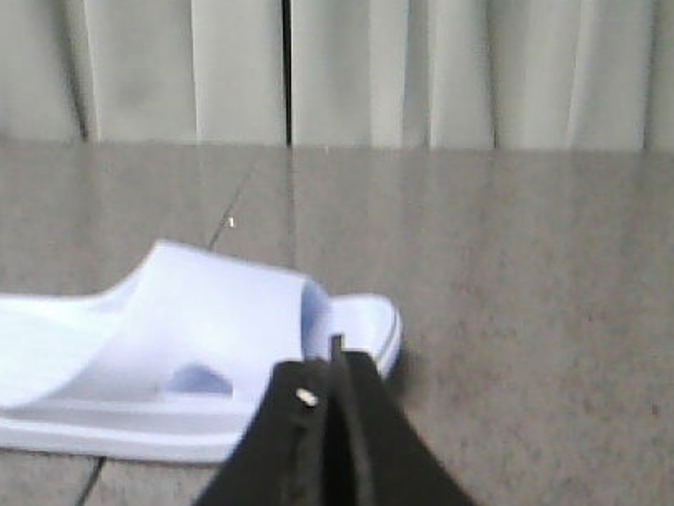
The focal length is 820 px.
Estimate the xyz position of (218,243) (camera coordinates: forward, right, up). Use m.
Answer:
(0.554, -0.080, 0.006)

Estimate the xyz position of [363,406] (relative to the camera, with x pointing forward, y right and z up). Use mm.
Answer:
(97, 3, -18)

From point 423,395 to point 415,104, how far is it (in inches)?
16.45

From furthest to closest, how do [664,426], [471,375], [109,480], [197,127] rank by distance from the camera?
[197,127] → [471,375] → [664,426] → [109,480]

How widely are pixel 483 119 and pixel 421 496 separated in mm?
694

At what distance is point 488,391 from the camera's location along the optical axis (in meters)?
0.39

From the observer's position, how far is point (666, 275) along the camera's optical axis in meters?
0.51

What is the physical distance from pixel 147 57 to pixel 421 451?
72.6 cm

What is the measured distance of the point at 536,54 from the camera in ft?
2.38

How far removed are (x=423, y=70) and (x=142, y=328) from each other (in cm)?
47.3

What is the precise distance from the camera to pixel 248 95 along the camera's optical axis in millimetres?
760

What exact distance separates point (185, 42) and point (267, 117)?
0.342 ft

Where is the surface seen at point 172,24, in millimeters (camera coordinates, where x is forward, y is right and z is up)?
(751, -154, 214)

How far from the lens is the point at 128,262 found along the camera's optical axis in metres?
0.52

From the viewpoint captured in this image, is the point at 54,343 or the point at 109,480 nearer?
the point at 109,480

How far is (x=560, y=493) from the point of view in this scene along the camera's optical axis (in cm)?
32.5

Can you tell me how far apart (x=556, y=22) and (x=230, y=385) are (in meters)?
0.51

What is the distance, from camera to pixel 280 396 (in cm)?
10.0

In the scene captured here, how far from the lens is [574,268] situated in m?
0.52

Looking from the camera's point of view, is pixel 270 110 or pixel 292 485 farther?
pixel 270 110

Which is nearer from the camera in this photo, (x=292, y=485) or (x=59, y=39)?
(x=292, y=485)

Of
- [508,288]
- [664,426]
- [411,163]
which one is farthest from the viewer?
[411,163]

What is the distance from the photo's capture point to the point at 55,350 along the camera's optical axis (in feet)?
1.23
